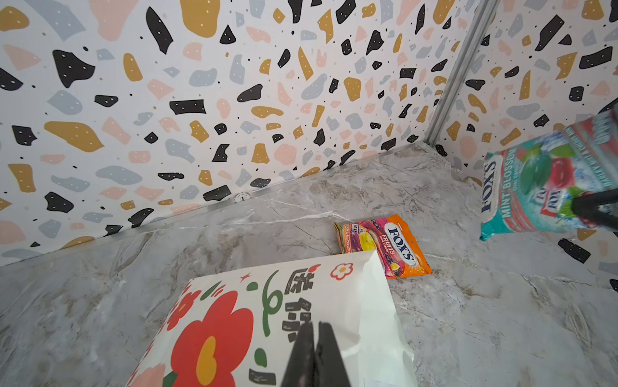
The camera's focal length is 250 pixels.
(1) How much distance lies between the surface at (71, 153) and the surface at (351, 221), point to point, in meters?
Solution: I'd say 0.491 m.
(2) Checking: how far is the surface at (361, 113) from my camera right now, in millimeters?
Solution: Approximately 615 mm.
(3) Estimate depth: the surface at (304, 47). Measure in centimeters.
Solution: That's 45.6 cm.
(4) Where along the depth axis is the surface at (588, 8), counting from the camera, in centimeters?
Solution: 44.7 cm from the camera.
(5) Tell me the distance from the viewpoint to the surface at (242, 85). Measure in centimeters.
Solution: Roughly 44.8 cm.
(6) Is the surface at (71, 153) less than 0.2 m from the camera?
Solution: No
